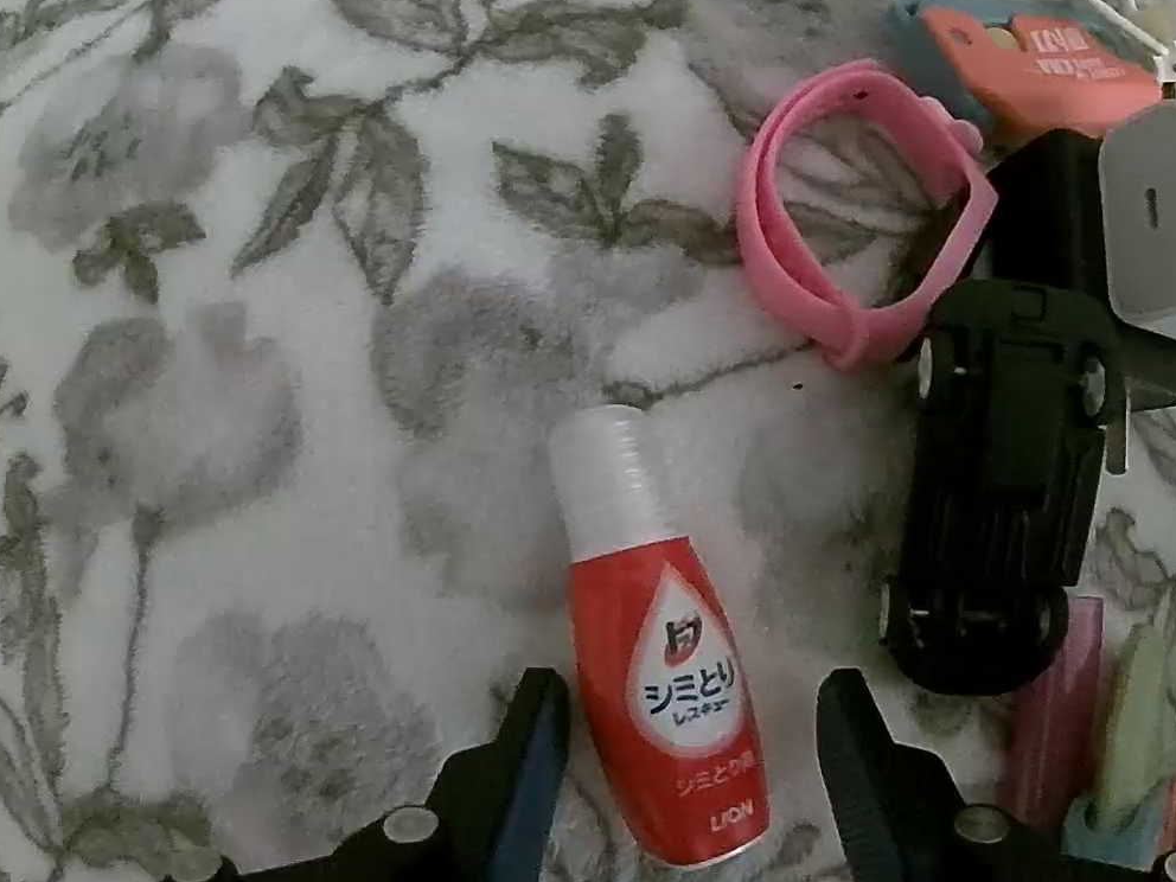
Tell me the width of the small red-and-white glue bottle near column 659, row 670 in the real world. Use cm. Return JSON.
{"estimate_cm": 2.5}

How long is the small red-and-white glue bottle near column 659, row 670 in reality, in cm? Return JSON.
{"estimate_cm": 7.8}

distance camera the small red-and-white glue bottle near column 659, row 670
Use cm. Return JSON.
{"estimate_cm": 11.0}

